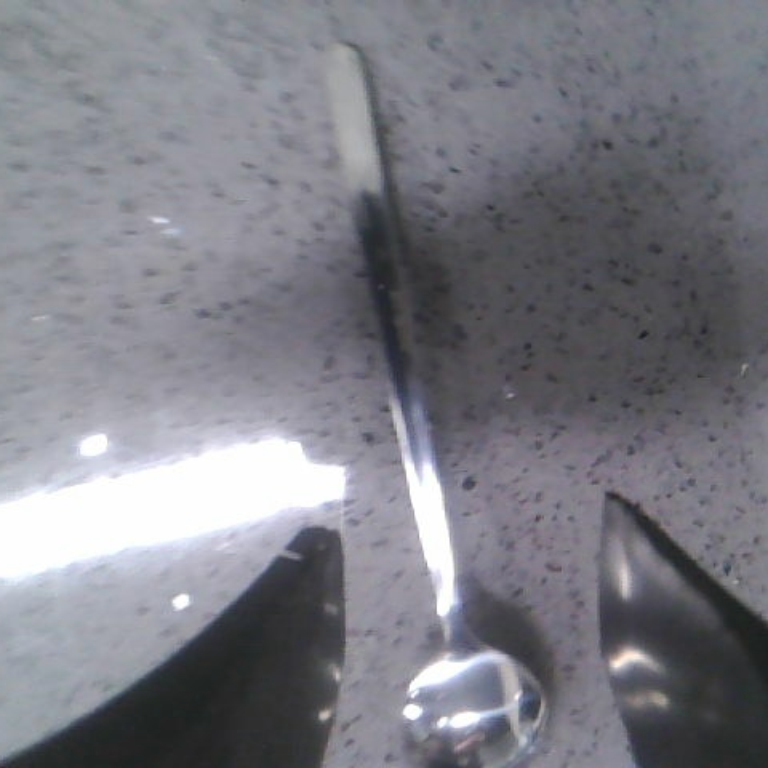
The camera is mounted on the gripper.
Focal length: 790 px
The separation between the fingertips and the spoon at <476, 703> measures 9.9 cm.
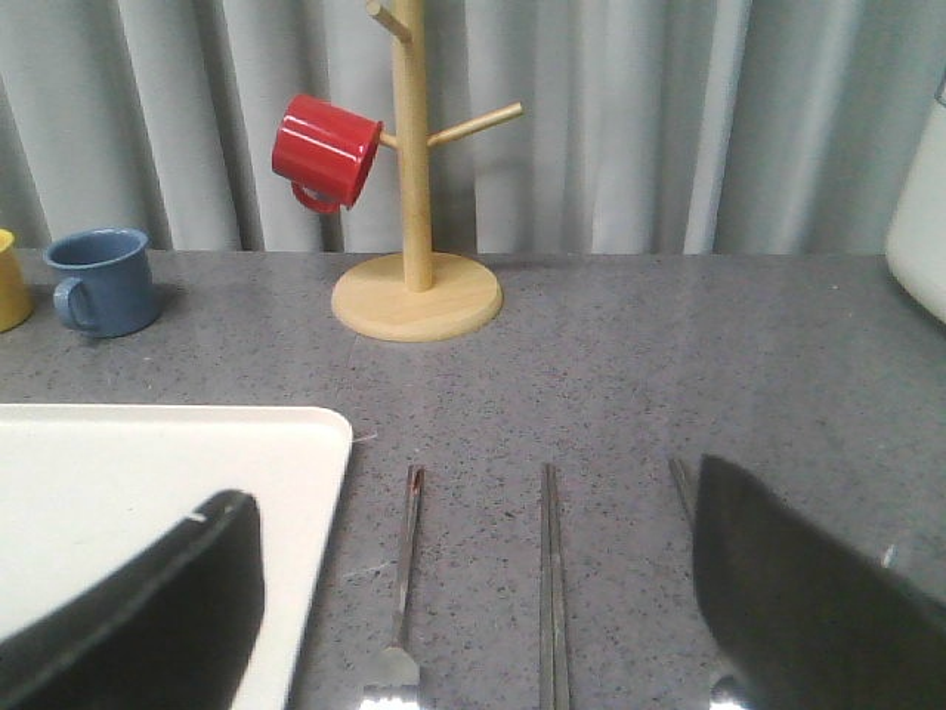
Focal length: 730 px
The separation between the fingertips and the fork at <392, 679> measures 25.3 cm.
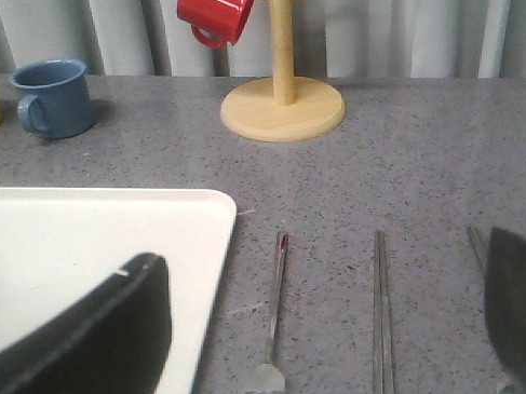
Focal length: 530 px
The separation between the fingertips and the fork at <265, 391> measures 25.1 cm.
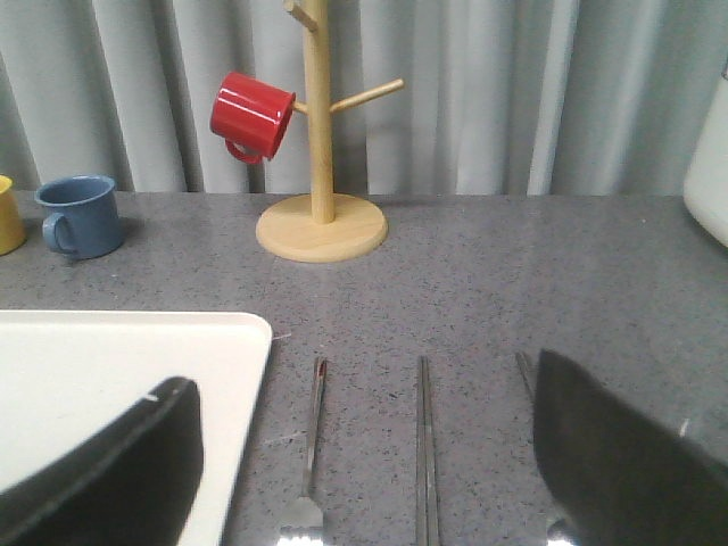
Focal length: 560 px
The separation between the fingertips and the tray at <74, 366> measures 40.6 cm.
